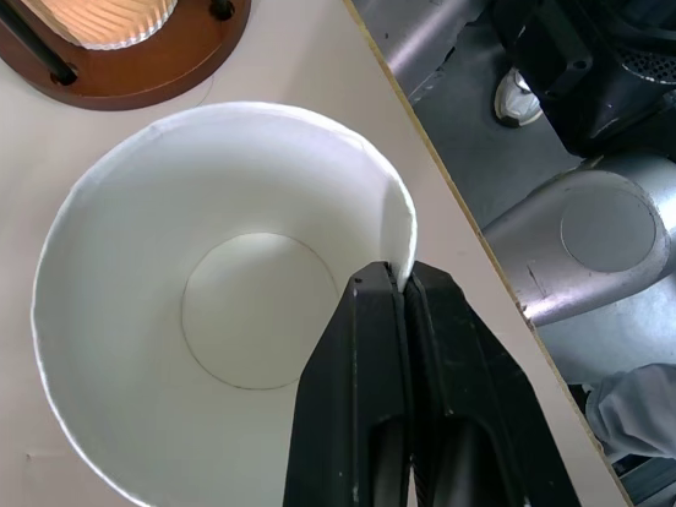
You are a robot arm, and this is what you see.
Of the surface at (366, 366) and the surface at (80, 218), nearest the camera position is the surface at (366, 366).
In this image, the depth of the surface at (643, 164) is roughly 30 cm.
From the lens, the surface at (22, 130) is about 19 cm away.
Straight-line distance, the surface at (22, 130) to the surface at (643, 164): 33 cm.
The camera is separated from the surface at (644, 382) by 68 cm.
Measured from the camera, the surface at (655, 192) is 29 cm away.
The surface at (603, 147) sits 30 cm from the camera.
